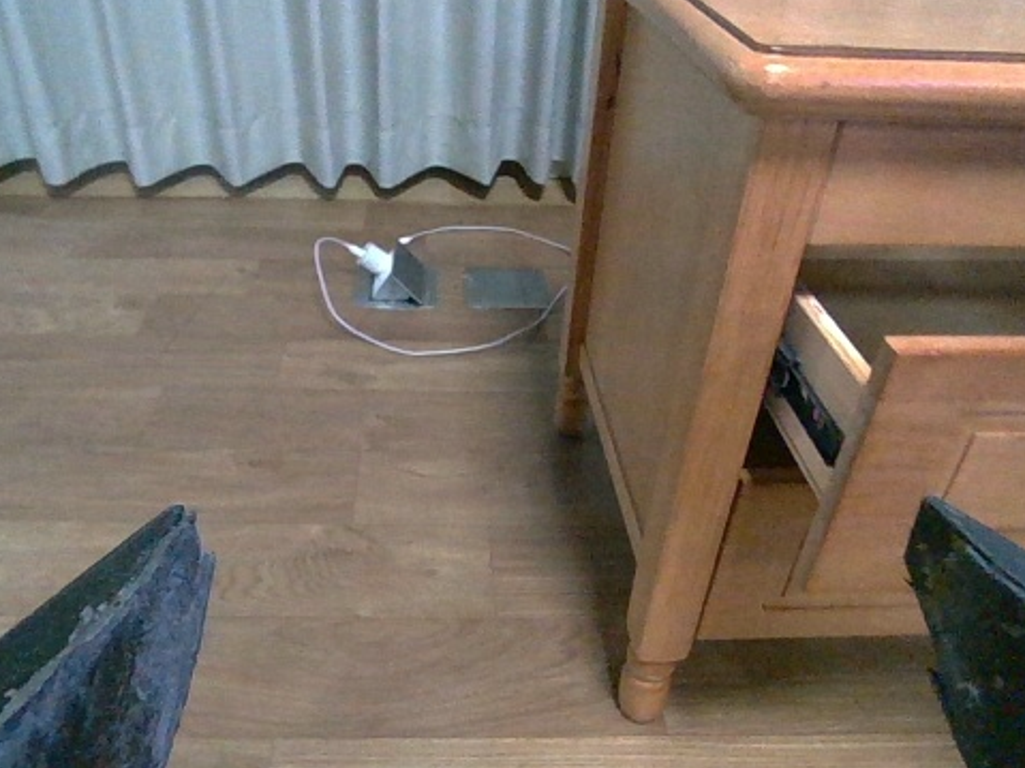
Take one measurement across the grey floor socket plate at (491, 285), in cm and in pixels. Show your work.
True size ~ 12.2 cm
Edges: (465, 288), (548, 288)
Size in the image = 548 - 465 = 83 px
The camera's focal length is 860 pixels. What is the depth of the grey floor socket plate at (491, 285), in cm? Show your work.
Distance = focal length * true size / size in the image = 860 * 12.2 / 83 = 126.4 cm
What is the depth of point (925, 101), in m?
0.360
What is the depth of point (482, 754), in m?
0.639
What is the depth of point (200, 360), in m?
1.069
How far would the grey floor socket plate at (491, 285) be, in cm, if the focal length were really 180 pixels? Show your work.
Distance = focal length * true size / size in the image = 180 * 12.2 / 83 = 26.5 cm
